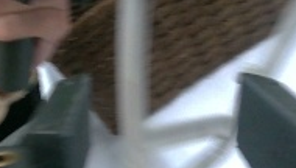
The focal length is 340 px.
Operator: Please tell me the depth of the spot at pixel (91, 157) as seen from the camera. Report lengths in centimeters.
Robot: 32.4 cm.
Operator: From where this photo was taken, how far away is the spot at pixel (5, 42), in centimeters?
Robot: 20.1 cm.
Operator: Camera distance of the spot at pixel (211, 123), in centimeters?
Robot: 28.8 cm.
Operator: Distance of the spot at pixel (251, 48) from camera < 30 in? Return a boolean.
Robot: True
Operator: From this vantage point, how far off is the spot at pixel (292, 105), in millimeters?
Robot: 83 mm.
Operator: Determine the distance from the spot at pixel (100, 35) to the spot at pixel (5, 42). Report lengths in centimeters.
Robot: 8.1 cm.
